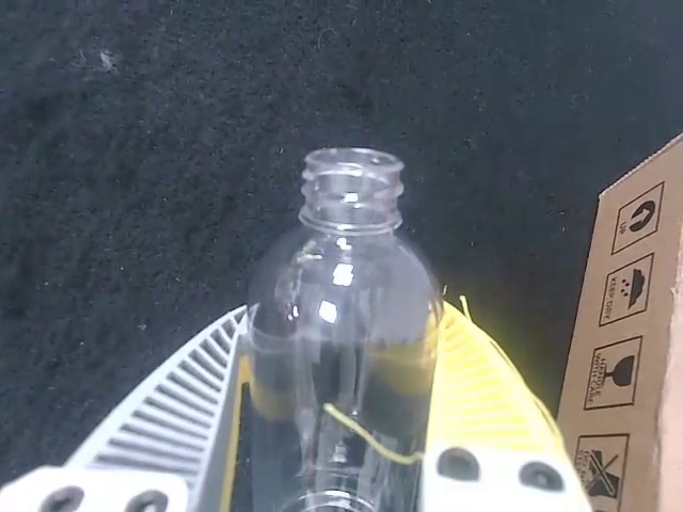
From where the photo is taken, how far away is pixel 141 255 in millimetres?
172

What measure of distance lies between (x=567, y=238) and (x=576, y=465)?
9.4 centimetres

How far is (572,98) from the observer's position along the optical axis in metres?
0.239

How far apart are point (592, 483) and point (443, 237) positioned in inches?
3.79

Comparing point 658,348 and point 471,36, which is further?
point 471,36

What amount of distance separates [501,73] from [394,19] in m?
0.058

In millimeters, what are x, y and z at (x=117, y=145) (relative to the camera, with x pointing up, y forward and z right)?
(40, 186, -80)

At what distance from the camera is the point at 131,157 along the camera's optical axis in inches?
7.29

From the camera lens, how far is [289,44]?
0.220 metres

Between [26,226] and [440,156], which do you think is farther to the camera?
[440,156]

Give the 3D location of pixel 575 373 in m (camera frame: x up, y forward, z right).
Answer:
(-0.045, 0.175, 0.089)

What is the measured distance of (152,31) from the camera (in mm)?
209

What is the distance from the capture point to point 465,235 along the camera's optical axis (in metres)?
0.199

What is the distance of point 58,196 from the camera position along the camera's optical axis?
0.572 ft

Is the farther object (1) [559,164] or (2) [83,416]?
(1) [559,164]

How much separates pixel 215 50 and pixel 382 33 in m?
0.080

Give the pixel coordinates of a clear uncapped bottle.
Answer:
(352, 213)

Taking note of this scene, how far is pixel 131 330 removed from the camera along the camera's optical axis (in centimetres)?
16.2
